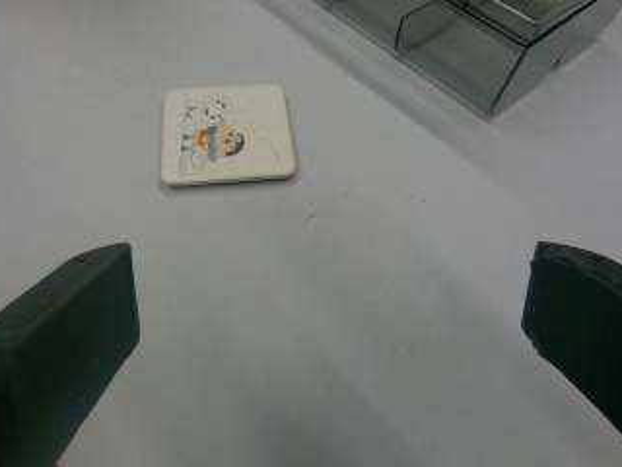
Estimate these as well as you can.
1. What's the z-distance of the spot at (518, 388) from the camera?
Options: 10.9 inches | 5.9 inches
5.9 inches
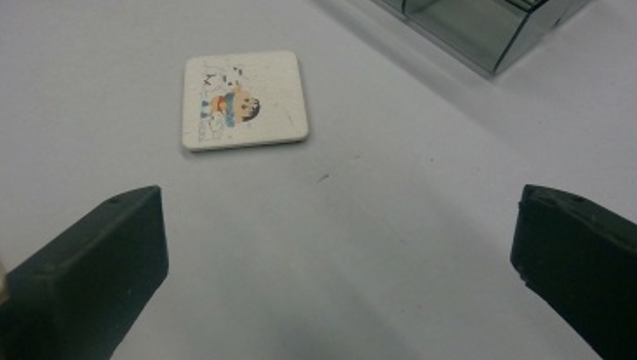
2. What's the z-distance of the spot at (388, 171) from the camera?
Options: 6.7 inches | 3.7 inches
6.7 inches
